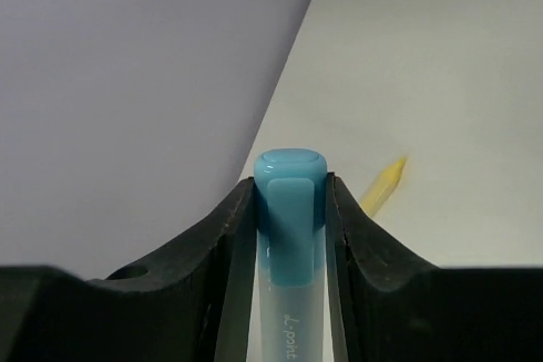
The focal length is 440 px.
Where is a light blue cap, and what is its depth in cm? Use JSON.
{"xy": [289, 176], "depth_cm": 13.5}
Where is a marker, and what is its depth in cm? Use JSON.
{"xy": [386, 183], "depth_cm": 45.0}
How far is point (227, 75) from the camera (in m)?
0.70
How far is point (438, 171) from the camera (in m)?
0.42
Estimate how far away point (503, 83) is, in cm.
39.3
